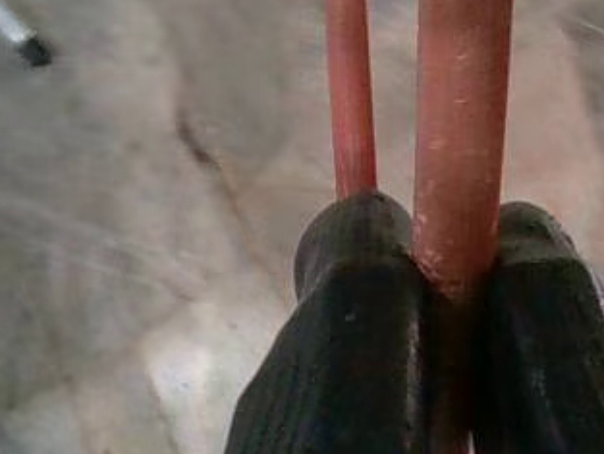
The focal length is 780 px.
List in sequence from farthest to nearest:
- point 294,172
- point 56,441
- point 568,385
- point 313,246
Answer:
point 294,172 > point 56,441 > point 313,246 > point 568,385

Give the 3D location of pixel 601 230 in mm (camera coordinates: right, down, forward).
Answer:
(348, 5, 894)

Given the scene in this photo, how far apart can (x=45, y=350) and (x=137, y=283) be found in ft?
0.361

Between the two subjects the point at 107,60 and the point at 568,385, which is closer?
the point at 568,385

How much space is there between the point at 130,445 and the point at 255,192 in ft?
0.960

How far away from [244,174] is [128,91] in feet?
0.543

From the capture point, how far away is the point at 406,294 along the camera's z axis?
7.1 cm

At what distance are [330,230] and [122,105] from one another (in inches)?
33.65

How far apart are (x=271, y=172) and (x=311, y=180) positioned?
0.046 meters

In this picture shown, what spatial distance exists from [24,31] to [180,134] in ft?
0.666

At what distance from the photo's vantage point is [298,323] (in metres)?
0.070

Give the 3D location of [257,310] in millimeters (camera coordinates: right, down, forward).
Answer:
(-46, 87, 834)

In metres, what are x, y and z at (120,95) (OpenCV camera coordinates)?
(-0.205, -0.149, 0.908)

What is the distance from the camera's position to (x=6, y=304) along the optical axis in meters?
0.823

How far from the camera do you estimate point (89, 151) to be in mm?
885

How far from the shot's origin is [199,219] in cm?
86.7

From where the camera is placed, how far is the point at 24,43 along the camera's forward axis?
88.8 centimetres

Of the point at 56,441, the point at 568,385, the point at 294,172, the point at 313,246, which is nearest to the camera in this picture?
the point at 568,385

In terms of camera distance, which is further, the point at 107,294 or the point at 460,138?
the point at 107,294

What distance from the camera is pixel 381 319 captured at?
2.64 inches

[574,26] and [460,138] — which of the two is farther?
[574,26]

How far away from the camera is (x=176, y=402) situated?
79.2 cm

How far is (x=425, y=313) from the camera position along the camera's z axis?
7.3 cm
